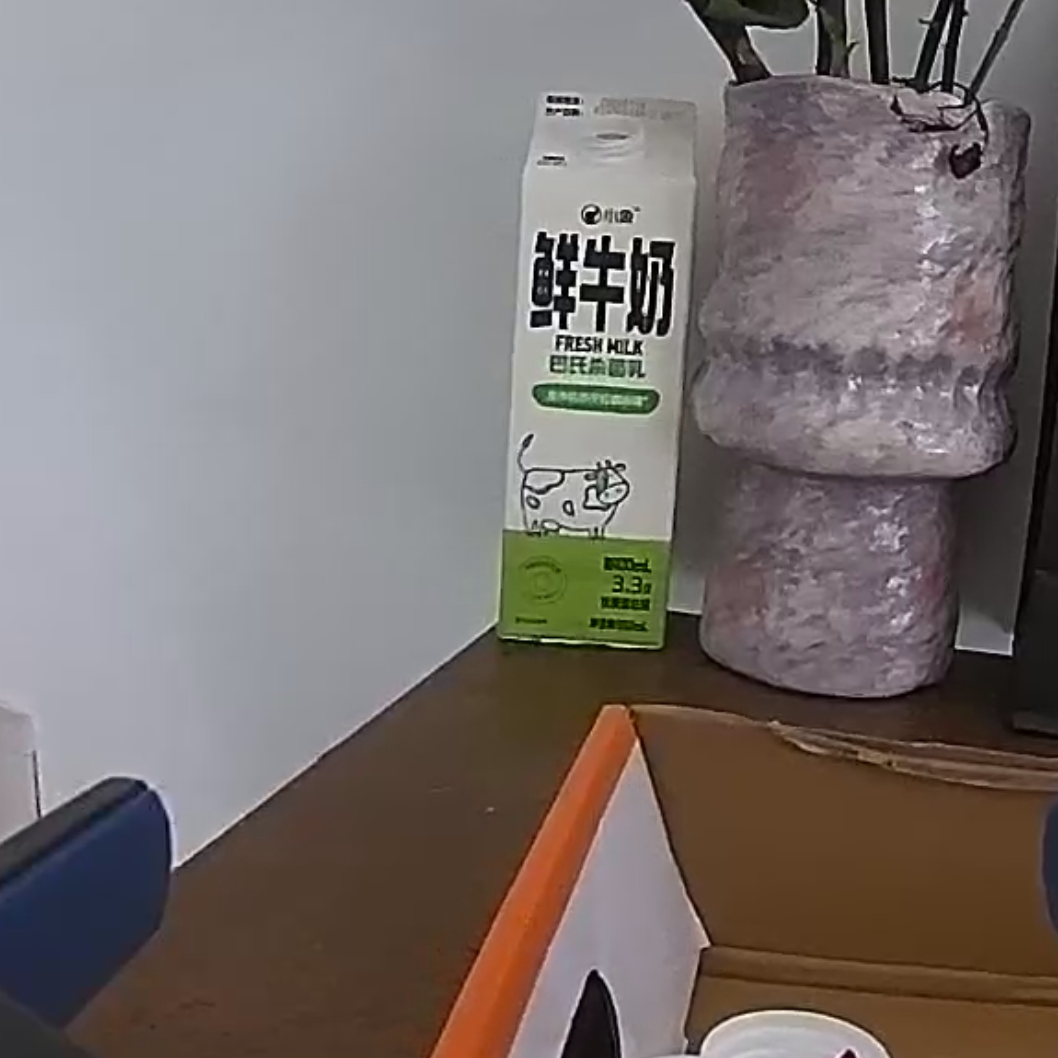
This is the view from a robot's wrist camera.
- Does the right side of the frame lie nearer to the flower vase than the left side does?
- Yes.
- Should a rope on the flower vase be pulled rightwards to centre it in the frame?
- No.
